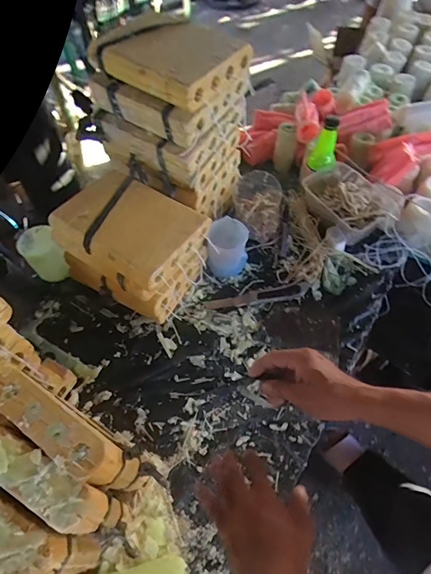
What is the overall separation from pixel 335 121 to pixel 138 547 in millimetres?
828

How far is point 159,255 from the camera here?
1.952 ft

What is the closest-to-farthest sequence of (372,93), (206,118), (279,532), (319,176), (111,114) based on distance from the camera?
(279,532) < (206,118) < (111,114) < (319,176) < (372,93)

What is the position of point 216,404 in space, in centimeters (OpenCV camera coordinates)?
(0.2, 19.5, 64.3)

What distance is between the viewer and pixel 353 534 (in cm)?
119.9

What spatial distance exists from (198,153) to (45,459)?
1.689 feet

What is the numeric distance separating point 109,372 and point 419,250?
648 millimetres

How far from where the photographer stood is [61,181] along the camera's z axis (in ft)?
6.393

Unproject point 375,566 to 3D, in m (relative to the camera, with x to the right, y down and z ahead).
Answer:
(0.497, 0.870, 1.206)

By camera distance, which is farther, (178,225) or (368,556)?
(368,556)

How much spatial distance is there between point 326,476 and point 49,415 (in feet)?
3.700

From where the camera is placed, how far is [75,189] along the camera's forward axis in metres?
2.085

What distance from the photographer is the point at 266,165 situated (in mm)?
1079

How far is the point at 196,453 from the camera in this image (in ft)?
1.970

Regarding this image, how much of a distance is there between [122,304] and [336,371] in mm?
427

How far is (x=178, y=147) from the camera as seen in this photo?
2.134 ft

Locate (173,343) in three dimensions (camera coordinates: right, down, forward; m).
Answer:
(-0.076, 0.103, 0.704)

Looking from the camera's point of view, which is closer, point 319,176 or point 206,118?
point 206,118

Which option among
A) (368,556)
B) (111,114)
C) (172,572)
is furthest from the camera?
(368,556)

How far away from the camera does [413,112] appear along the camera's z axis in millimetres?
943

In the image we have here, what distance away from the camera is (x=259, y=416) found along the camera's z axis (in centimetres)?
62.7

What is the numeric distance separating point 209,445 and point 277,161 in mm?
742

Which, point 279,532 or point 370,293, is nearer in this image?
point 279,532
